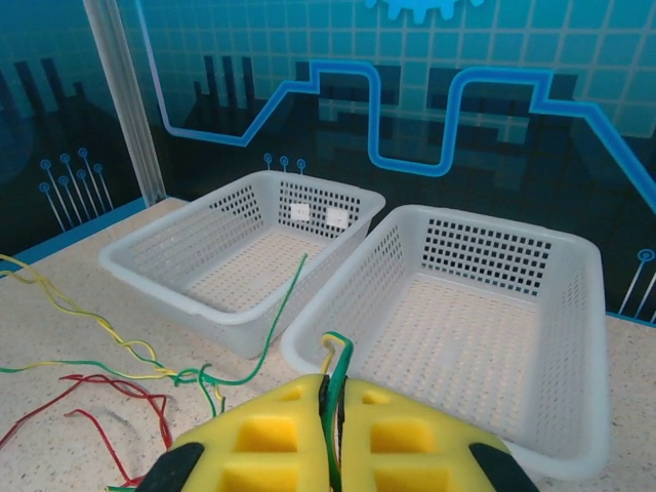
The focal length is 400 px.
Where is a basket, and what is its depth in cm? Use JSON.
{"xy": [473, 313], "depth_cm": 53.6}
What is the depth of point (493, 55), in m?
0.486
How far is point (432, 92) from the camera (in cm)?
54.2
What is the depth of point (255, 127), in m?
0.722
